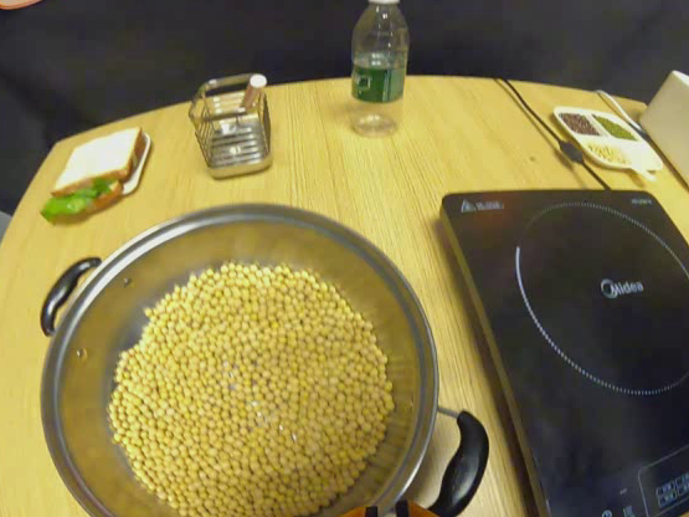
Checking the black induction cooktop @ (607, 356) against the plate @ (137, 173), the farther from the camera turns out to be the plate.
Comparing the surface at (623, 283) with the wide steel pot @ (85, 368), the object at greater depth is the surface at (623, 283).
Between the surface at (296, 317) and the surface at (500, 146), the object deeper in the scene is the surface at (500, 146).
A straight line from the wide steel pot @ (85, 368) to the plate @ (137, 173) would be 284 millimetres long.
